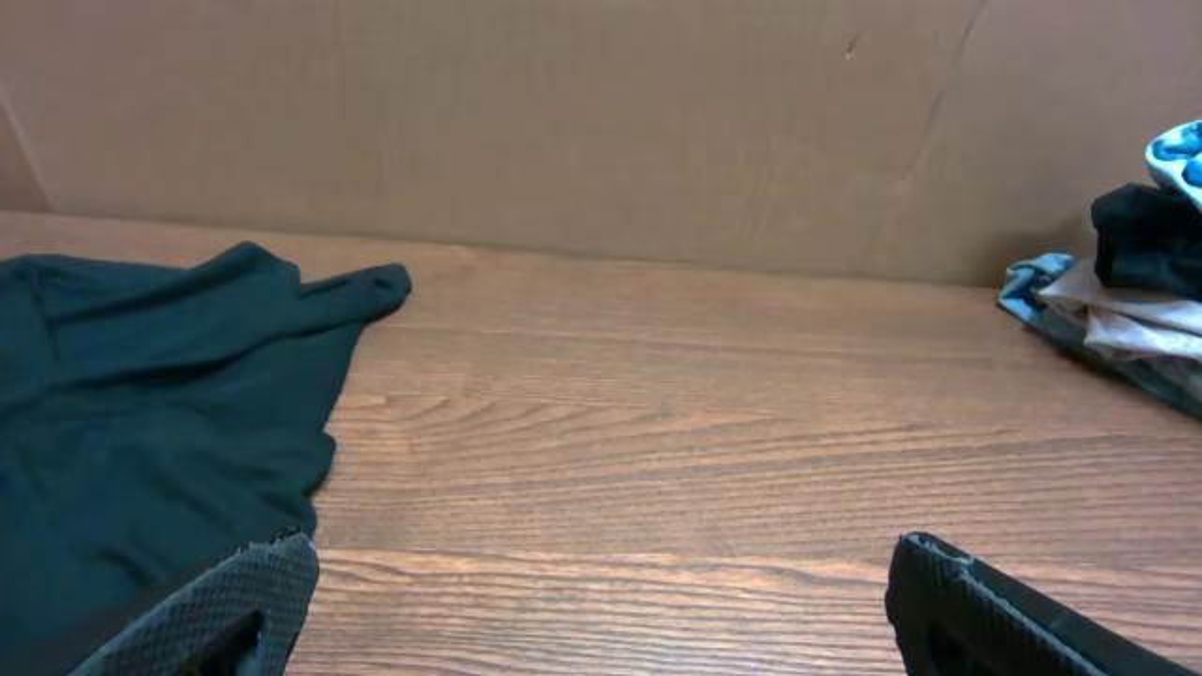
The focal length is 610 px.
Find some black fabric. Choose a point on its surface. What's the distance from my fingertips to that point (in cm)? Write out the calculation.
Where the fingertips would meet: pixel (597, 555), depth: about 9.5 cm
Black fabric: pixel (1146, 216), depth: about 46.9 cm
Ahead = object depth - fingertip depth = 46.9 - 9.5 = 37.4 cm
Right of the fingertips: about 42.3 cm
Down from the fingertips: about -12.9 cm
Distance = sqrt(ahead^2 + right^2 + down^2) = sqrt(37.4^2 + 42.3^2 + (-12.9)^2) = 57.9 cm
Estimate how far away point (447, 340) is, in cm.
45.6
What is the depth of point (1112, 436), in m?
0.445
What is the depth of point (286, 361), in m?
0.386
